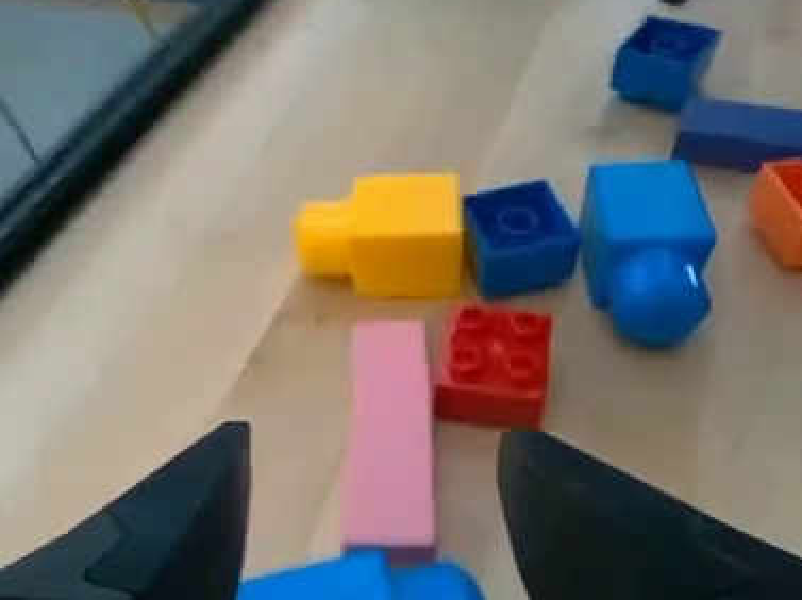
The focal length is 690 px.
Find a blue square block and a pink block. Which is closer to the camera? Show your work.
Blue square block: at (522, 230), depth: about 23.9 cm
Pink block: at (388, 467), depth: about 19.0 cm
Comparison: 19.0 < 23.9
Answer: pink block
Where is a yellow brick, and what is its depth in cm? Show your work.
Location: (379, 239)
Edge pixels: (296, 236), (460, 236)
Size in pixels = 460 - 296 = 164 px
Actual size: about 5.6 cm
Distance from the camera = focal length * actual size / size in pixels = 690 * 5.6 / 164 = 23.6 cm
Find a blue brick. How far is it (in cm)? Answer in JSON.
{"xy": [739, 135], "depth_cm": 25.6}
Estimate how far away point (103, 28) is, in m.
2.264
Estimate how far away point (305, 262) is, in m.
0.247
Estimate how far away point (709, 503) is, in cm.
18.6
